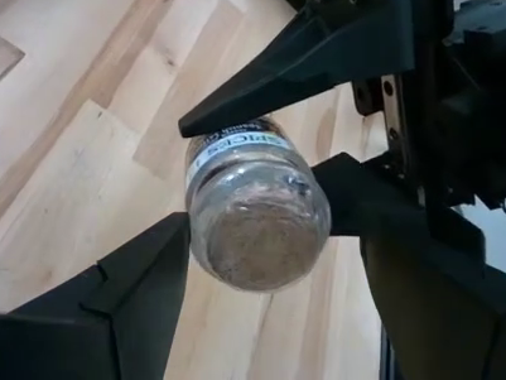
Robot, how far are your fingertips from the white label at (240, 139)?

0.031 m.

